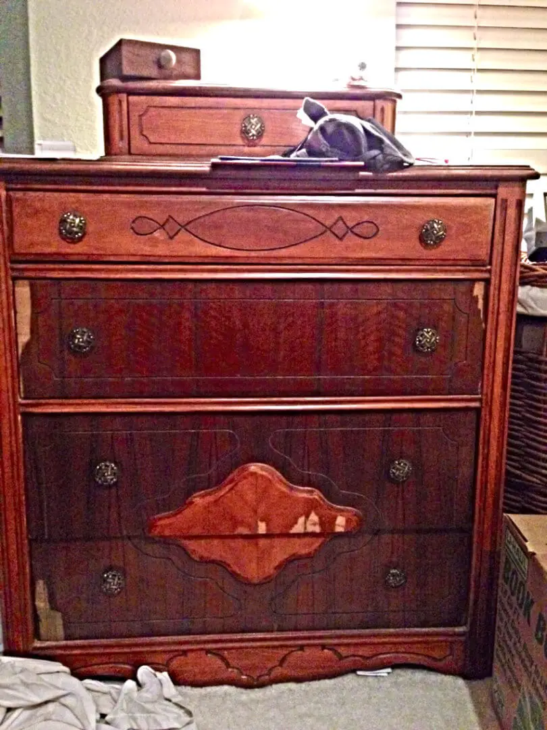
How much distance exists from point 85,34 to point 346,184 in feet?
3.38

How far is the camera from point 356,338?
4.24 feet

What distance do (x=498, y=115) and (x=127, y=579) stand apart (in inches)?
68.6

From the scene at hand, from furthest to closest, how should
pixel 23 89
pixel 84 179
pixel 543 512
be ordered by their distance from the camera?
pixel 23 89 > pixel 543 512 > pixel 84 179

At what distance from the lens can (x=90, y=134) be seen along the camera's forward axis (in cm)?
183

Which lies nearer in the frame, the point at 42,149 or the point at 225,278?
the point at 225,278

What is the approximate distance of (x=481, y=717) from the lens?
1349 millimetres

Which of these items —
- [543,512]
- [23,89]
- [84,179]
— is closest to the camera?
[84,179]

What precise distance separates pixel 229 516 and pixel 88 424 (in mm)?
349

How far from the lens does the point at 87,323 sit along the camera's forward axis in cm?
125

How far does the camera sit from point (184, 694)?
140 cm

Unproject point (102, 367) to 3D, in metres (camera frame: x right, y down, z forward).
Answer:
(-0.34, 0.00, 1.27)

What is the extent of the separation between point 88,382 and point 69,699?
2.11ft

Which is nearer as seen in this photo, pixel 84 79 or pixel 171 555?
pixel 171 555

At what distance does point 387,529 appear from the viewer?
1379mm

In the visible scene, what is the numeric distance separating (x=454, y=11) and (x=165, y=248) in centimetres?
133

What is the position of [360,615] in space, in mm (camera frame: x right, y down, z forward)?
(195, 558, 1420)

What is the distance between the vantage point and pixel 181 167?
3.92ft

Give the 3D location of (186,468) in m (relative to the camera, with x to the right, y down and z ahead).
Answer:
(-0.18, 0.21, 1.32)

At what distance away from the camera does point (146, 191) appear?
121 centimetres

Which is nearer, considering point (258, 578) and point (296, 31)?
point (258, 578)

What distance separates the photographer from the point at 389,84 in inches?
72.2

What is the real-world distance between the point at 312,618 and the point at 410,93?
60.6 inches
